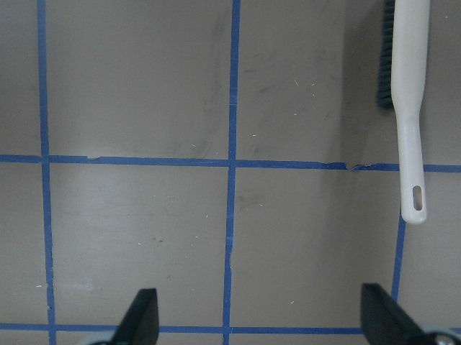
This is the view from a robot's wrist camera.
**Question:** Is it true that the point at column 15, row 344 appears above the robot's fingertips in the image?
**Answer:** no

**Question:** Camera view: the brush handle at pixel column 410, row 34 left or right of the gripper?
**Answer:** right

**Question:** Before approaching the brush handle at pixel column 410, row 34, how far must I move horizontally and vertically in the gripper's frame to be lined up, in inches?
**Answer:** 7.4 right; 7.6 up

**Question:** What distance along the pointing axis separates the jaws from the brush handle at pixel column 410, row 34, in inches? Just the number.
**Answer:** 9.4

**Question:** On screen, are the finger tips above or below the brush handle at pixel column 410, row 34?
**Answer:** below

